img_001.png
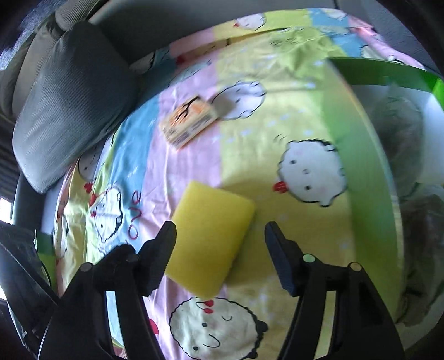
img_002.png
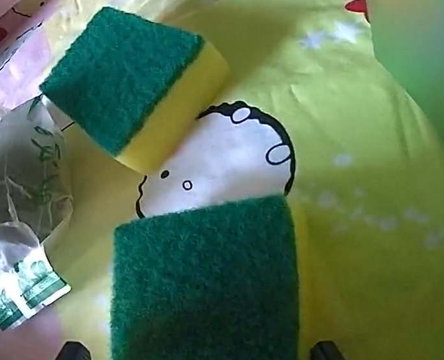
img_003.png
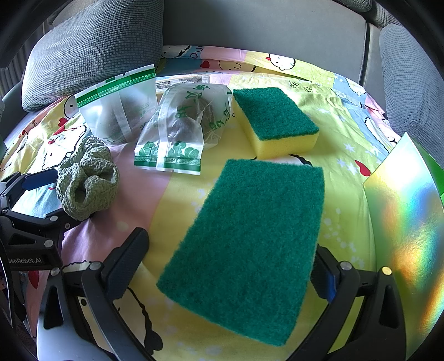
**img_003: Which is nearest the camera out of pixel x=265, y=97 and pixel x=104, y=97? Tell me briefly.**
Pixel x=104, y=97, it seems.

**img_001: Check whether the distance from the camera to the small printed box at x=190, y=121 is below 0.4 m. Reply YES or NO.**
YES

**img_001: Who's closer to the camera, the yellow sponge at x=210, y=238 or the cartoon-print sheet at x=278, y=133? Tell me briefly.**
The yellow sponge.

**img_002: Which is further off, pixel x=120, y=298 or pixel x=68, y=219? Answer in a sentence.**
It's pixel x=68, y=219.

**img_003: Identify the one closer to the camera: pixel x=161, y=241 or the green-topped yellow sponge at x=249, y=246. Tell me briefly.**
Going with the green-topped yellow sponge at x=249, y=246.

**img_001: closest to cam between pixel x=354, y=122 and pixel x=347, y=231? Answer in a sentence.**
It's pixel x=354, y=122.

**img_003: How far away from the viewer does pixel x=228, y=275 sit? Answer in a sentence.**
It's about 0.064 m away.

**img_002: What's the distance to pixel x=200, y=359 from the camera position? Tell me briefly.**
About 0.100 m.

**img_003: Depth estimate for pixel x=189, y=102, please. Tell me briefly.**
0.115 m or so.

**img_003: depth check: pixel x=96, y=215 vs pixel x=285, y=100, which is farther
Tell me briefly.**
Probably pixel x=285, y=100.

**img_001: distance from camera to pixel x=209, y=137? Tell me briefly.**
Looks like 0.208 m.

